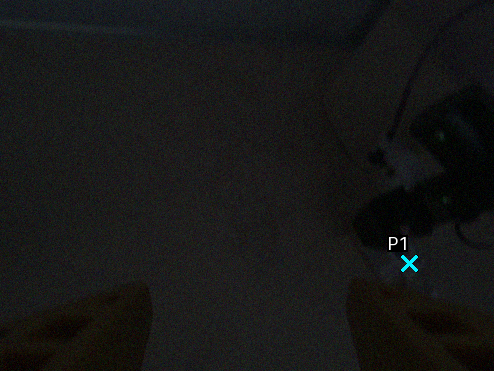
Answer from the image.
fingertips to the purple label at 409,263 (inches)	16.0
